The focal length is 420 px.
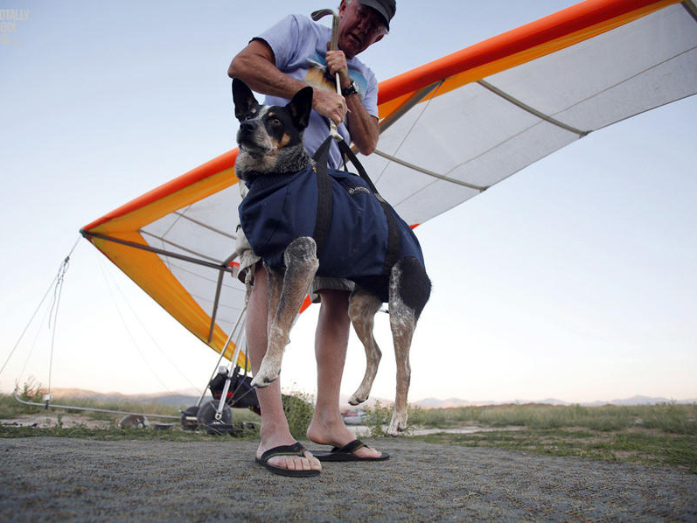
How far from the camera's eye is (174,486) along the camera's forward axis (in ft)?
3.81

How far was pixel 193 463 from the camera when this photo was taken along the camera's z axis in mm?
1643

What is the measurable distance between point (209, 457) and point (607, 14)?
3.40m

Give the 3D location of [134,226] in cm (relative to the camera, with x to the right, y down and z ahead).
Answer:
(-275, -45, 532)

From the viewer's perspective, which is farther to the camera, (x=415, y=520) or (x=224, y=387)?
(x=224, y=387)

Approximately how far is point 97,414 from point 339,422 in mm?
6330

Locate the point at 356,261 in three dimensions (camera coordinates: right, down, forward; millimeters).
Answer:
(26, 1, 1501)

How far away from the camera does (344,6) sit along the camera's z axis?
6.48 ft

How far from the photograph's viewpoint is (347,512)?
1.04 m

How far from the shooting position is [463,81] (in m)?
3.49

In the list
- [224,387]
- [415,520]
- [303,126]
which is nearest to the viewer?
[415,520]

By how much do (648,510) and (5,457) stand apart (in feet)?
6.65

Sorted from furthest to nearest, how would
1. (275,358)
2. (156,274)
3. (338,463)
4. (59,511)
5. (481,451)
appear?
(156,274) → (481,451) → (338,463) → (275,358) → (59,511)

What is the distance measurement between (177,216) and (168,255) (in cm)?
96

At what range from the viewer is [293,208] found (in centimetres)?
138

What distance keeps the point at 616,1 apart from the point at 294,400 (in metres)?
4.36

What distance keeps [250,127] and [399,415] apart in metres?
1.11

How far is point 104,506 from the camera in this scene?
89cm

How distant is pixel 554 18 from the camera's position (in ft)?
9.13

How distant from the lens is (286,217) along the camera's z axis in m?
1.38

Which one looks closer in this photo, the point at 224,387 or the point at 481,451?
the point at 481,451

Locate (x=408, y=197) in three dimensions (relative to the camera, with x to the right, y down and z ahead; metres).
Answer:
(0.79, -0.85, 5.59)

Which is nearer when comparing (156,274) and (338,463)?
(338,463)
